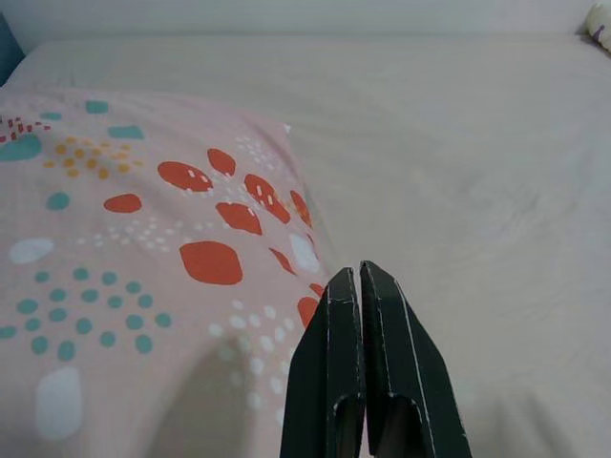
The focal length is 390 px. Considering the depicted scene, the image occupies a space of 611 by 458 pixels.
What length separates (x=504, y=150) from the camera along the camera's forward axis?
0.58 meters

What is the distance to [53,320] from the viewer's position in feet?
0.52

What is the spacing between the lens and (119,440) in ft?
0.45

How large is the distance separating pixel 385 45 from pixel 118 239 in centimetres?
77.6

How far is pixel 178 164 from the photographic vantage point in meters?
0.27

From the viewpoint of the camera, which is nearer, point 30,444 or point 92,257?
point 30,444

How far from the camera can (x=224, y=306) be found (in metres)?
0.18

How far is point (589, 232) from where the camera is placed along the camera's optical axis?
0.47 m

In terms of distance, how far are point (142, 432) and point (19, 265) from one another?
3.97 inches

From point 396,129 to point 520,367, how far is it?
0.37 meters

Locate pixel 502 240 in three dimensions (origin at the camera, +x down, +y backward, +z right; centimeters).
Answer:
(1.5, -45.1, 22.5)

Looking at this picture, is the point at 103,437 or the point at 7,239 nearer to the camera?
the point at 103,437

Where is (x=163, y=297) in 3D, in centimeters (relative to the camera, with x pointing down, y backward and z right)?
(3.2, -17.7, -6.7)

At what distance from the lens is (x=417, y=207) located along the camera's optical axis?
47.6cm

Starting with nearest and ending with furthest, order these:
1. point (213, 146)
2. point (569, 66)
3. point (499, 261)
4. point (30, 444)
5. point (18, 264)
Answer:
point (30, 444) → point (18, 264) → point (213, 146) → point (499, 261) → point (569, 66)

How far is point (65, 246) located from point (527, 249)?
0.45m

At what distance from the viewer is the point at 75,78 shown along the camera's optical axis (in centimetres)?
61.0
